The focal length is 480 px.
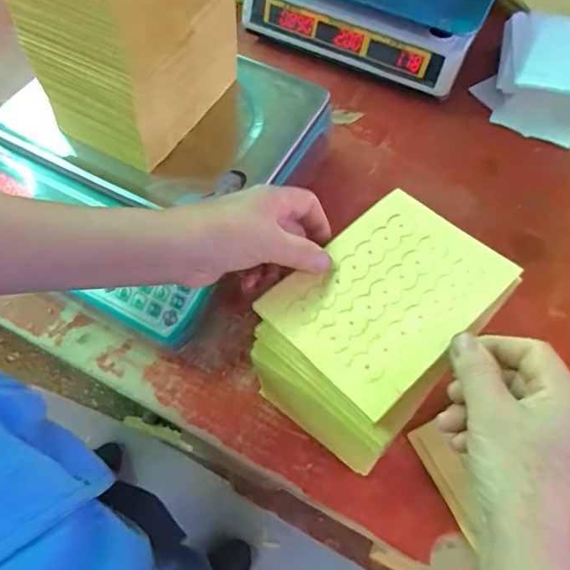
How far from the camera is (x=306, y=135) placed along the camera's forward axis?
49.6cm

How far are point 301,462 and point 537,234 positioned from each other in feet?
1.253

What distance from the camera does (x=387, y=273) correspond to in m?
0.355

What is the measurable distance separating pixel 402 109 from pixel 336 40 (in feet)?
0.429

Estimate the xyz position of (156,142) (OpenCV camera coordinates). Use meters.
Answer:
(-0.119, -0.132, 0.439)

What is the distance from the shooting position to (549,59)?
0.622 meters

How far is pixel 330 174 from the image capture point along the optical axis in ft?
1.892

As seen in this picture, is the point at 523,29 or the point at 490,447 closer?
the point at 490,447

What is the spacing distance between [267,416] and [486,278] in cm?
23.4

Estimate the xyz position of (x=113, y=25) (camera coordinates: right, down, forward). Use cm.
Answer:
(-12.5, -18.9, 34.3)

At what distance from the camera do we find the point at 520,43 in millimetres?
636

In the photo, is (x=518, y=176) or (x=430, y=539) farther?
(x=518, y=176)

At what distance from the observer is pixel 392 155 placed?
0.617m

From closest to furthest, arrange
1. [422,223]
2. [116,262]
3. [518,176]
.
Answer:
[116,262]
[422,223]
[518,176]

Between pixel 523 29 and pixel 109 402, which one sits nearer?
pixel 523 29

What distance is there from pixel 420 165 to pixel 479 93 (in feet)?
0.559

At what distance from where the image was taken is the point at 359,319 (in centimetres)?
33.7

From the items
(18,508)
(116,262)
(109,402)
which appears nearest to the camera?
(18,508)

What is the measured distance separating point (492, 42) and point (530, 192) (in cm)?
26.5

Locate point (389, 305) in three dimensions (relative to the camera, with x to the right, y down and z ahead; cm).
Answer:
(7.5, 1.4, 34.1)

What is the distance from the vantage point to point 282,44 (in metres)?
0.683

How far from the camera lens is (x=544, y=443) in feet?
0.795

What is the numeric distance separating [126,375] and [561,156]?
60.5cm
